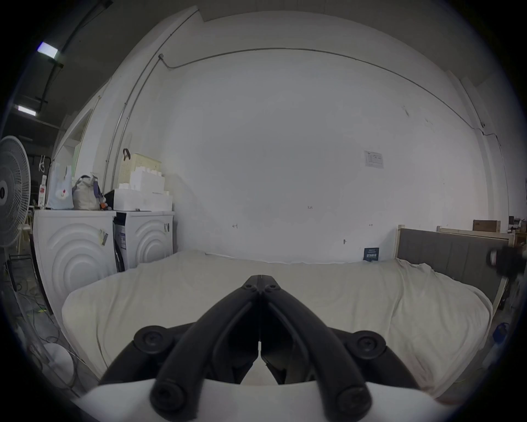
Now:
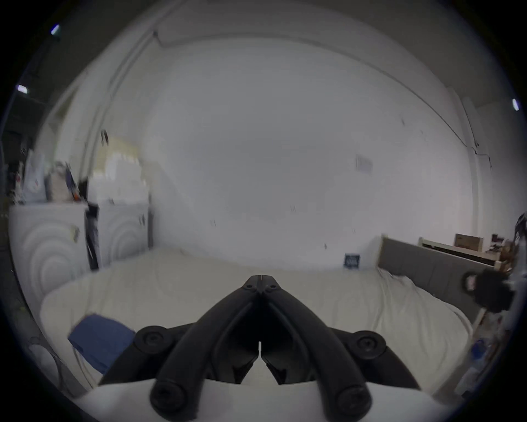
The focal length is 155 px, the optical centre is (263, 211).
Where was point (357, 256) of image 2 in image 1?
[376, 249]
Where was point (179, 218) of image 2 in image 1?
[202, 224]
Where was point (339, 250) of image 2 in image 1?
[358, 244]
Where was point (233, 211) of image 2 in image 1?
[254, 214]
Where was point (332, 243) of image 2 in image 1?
[350, 238]
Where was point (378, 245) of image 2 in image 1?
[396, 236]
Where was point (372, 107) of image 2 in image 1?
[374, 102]
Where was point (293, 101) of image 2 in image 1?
[299, 106]
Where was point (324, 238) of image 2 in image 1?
[342, 233]
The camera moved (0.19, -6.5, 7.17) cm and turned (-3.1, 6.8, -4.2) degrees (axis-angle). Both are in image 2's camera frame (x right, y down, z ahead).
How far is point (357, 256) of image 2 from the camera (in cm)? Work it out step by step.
In image 1: (376, 249)
Lens distortion: too large to triangulate
Depth ≈ 128.1 cm
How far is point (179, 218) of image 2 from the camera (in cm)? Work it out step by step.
In image 1: (202, 224)
Lens distortion: too large to triangulate
Depth ≈ 125.1 cm
